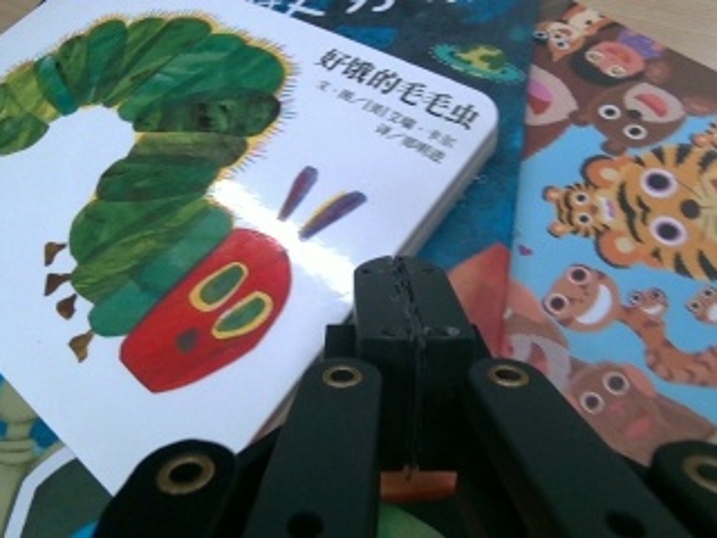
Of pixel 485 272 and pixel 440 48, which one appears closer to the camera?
pixel 485 272

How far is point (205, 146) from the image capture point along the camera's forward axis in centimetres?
12.5

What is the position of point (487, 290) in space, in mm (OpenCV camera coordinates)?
(30, 5, 114)

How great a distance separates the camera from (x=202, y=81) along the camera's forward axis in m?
0.146

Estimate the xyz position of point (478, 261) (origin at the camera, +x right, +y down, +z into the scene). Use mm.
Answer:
(29, -2, 118)

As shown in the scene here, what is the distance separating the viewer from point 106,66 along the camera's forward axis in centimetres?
16.2

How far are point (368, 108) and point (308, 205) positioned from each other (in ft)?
0.117

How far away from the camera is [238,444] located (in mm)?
87

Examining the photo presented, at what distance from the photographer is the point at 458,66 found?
153 millimetres

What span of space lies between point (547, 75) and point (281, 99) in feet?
0.284

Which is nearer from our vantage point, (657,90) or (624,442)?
(624,442)

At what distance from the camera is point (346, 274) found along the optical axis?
97 mm

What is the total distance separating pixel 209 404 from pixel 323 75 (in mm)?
93

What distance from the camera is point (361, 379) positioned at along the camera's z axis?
0.219ft

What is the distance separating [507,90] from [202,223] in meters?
0.096

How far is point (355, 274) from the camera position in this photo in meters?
0.090

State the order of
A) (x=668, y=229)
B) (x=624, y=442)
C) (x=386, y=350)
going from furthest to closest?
(x=668, y=229)
(x=624, y=442)
(x=386, y=350)
